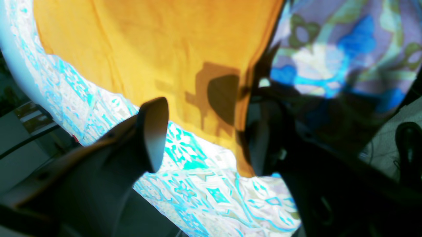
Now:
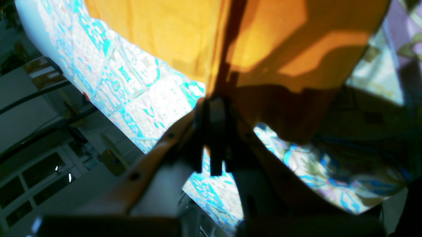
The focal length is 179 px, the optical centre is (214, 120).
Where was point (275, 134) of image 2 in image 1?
hidden
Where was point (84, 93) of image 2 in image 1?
[73, 136]
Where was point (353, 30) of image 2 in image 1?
[238, 102]
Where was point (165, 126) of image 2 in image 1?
hidden
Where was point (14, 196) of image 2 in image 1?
out of view
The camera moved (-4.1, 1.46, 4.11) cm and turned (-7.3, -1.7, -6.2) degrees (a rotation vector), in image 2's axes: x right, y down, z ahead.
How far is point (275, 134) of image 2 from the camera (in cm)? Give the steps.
Same point in image 1: hidden, so can't triangulate
Depth by eye ≈ 15.1 cm
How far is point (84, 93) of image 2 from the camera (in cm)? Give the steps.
Same point in image 1: (73, 136)
Lens distortion: small
With the camera's turn undone = (73, 136) rotated by (7.3, 1.7, 6.2) degrees = (81, 98)
Parallax in y = 98 − 93 = 5 px, too small to triangulate
Depth by eye ≈ 68.2 cm
